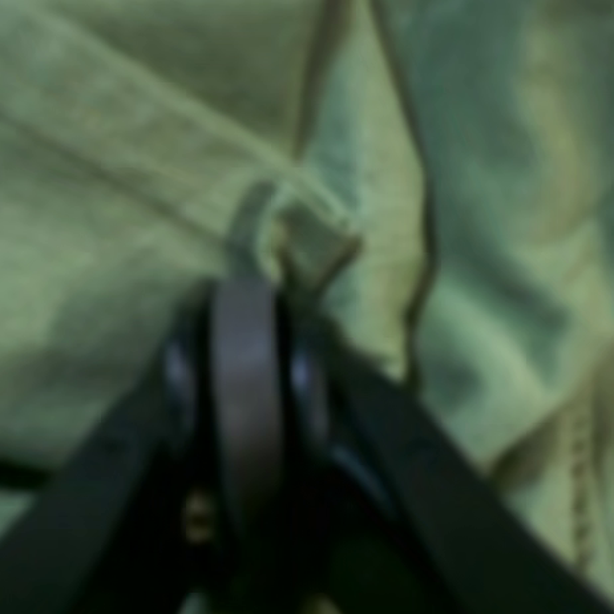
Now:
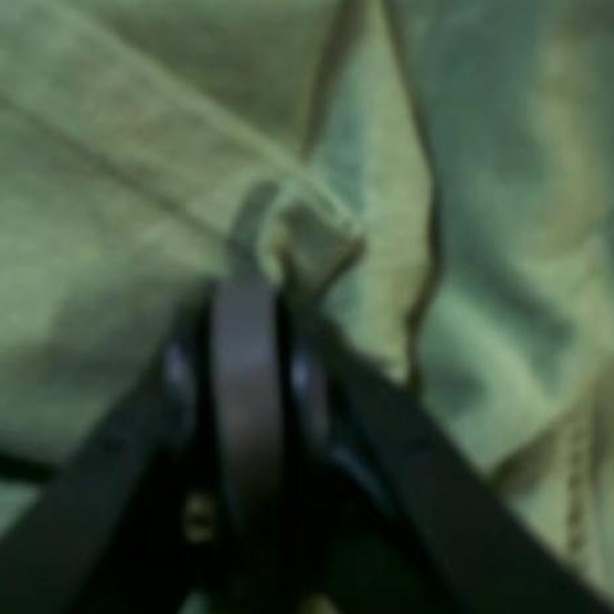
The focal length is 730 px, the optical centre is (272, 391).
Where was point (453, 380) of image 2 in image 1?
[450, 374]
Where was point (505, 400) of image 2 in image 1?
[502, 392]
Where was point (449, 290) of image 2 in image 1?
[444, 283]
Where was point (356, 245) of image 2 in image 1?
[353, 242]
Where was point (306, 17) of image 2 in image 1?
[291, 16]
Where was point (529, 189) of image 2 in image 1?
[519, 176]
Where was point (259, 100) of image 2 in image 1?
[253, 88]
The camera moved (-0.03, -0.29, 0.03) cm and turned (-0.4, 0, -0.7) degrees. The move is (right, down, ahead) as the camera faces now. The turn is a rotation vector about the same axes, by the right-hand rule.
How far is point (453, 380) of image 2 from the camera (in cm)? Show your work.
Match in image 1: (450, 374)
Lens distortion: small
Corrected for the turn = (450, 374) rotated by (0.4, 0, 0.7) degrees = (450, 371)
Parallax in y = 371 - 380 = -9 px, too small to triangulate
Depth by eye ~ 11.4 cm
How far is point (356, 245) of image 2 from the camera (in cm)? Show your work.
Match in image 1: (353, 242)
Lens distortion: small
Corrected for the turn = (353, 242) rotated by (0.4, 0, 0.7) degrees = (355, 238)
Parallax in y = 238 - 245 = -7 px, too small to triangulate
Depth by eye ~ 11.1 cm
